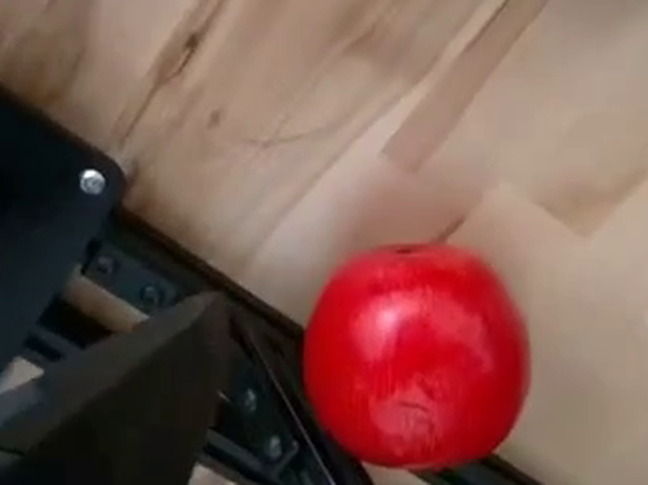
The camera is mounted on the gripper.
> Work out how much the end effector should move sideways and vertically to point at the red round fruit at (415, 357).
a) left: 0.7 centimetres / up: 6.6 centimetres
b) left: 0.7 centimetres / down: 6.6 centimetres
b
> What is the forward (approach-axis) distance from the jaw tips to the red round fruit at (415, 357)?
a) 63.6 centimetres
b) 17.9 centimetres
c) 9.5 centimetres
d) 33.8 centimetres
c
